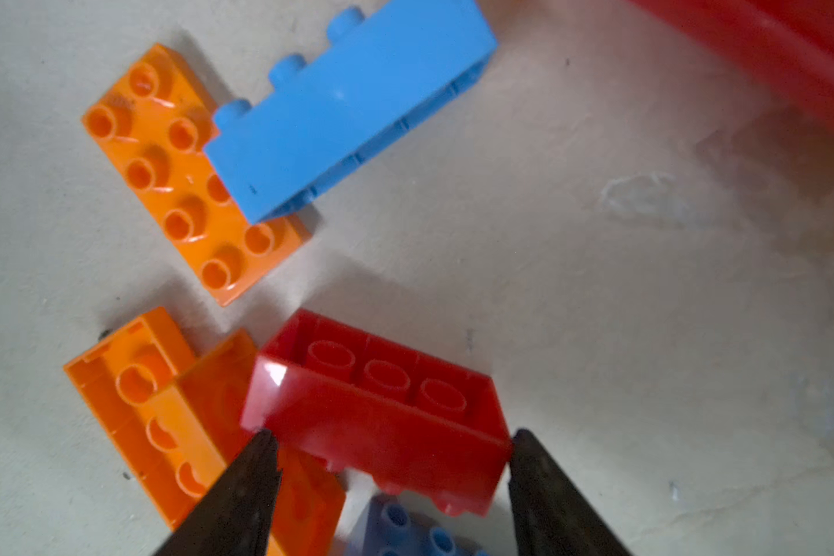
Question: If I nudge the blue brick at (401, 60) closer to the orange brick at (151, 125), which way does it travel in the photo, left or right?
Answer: left

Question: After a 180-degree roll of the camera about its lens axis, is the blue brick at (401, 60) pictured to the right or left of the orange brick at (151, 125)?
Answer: left

